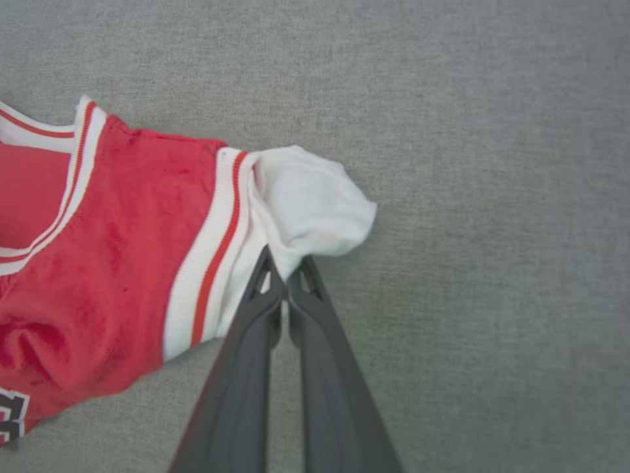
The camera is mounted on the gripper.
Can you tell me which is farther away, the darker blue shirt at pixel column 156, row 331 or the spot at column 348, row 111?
not in view

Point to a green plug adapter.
no green plug adapter in view

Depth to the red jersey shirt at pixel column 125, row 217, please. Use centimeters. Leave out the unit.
11.7

